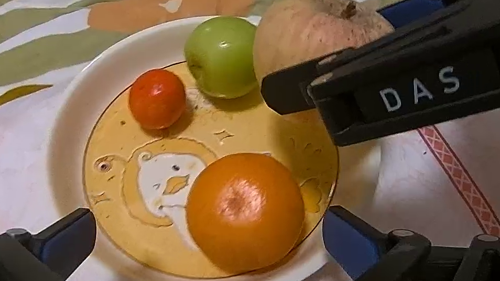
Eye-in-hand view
- width (the orange @ (x=243, y=201)): 6 centimetres
- depth to the plate @ (x=156, y=47): 28 centimetres
